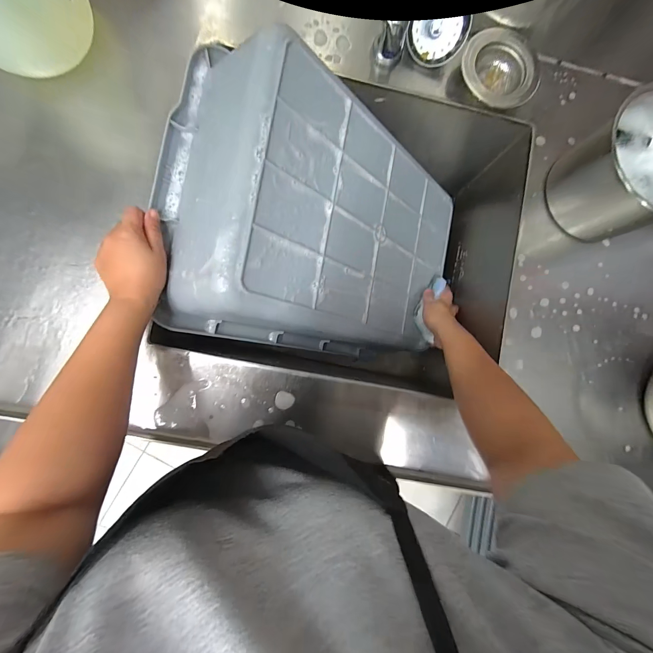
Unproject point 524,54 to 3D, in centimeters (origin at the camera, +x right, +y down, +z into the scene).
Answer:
(27.6, -37.8, 42.4)

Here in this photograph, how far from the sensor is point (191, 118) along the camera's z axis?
0.393m

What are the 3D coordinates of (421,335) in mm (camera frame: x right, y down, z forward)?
(172, 16, 554)

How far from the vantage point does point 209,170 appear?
0.353 m

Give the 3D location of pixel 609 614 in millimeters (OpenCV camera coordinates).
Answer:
(112, 114, 121)

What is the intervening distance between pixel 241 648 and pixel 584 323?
527mm

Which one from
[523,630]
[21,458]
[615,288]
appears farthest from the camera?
[615,288]

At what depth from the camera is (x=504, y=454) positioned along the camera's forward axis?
0.952 feet

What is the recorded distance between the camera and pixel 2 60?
0.360 metres

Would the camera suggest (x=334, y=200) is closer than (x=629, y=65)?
Yes

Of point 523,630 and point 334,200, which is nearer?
point 523,630

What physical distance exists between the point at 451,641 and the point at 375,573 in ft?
0.121

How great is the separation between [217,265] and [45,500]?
0.223 meters

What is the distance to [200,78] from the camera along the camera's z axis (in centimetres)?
39.7

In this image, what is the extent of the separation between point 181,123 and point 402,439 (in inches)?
26.08

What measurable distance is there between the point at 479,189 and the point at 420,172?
0.424 feet

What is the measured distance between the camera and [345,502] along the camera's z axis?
18.2 centimetres

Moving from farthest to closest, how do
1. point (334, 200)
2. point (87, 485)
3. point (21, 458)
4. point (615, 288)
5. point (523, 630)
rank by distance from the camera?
point (615, 288)
point (334, 200)
point (87, 485)
point (21, 458)
point (523, 630)

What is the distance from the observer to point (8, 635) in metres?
0.147

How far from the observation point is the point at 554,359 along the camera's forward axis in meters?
0.432

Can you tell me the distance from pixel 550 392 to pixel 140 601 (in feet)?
1.645

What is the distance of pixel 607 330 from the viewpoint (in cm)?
43.6

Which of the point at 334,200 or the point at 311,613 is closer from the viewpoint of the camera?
the point at 311,613
